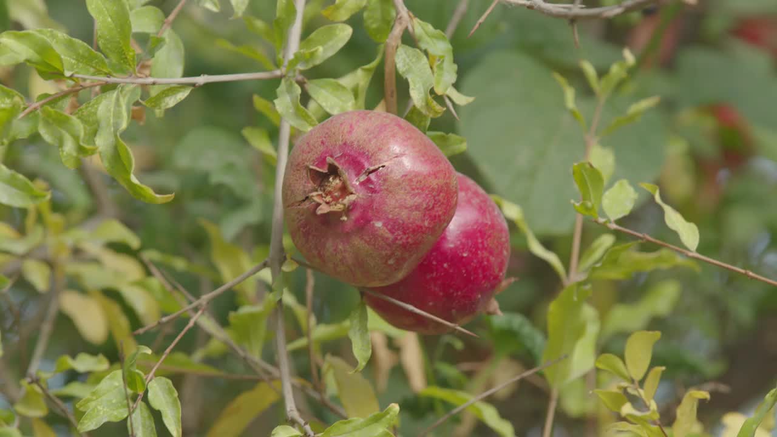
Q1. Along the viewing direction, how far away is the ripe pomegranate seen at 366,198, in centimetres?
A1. About 56.5 centimeters

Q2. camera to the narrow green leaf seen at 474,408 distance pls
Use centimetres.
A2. About 67.7 centimeters

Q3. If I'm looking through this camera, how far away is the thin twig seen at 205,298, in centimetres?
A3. About 59.5 centimeters

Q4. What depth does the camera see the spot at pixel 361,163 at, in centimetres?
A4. About 56.5 centimeters

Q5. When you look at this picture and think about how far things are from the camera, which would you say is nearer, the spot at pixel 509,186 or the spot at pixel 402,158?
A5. The spot at pixel 402,158

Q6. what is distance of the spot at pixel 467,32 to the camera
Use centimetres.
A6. About 88.4 centimeters

